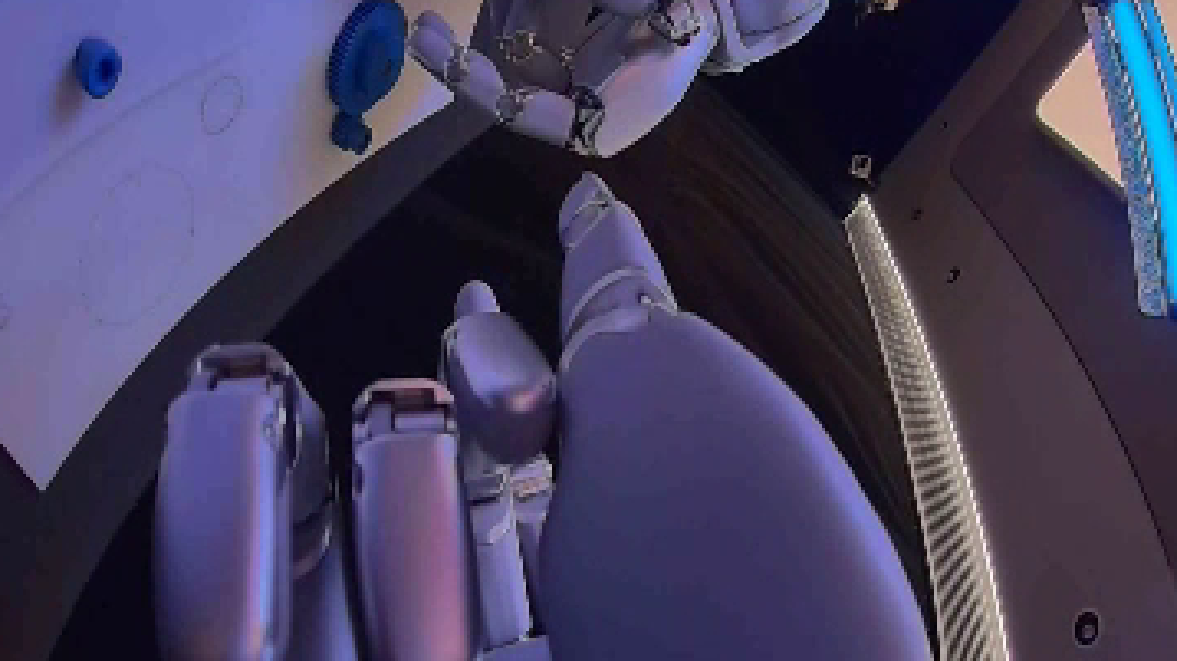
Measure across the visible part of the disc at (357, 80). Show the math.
Physical size ≈ 7.6 cm
Edges: (332, 137), (392, 2)
Size in the image = √((392 - 332)² + (137 - 2)²) = 148 px
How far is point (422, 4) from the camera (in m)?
0.249
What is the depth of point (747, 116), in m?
2.485
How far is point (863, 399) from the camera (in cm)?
167.6
